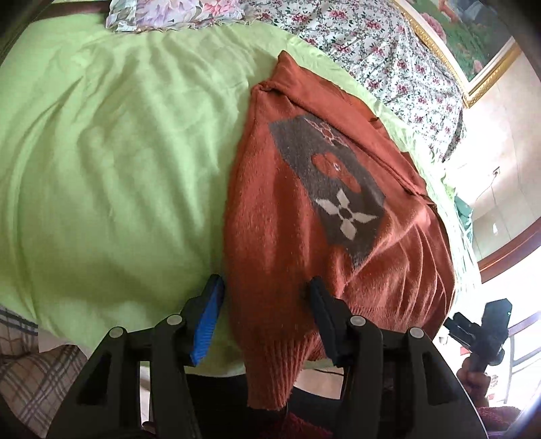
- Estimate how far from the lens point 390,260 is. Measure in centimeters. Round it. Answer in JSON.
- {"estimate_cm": 18}
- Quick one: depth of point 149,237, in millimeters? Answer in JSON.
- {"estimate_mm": 103}
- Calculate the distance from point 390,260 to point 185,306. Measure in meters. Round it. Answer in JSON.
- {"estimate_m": 0.19}
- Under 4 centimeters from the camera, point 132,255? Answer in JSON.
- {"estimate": false}
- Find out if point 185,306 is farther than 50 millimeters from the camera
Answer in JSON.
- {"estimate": true}
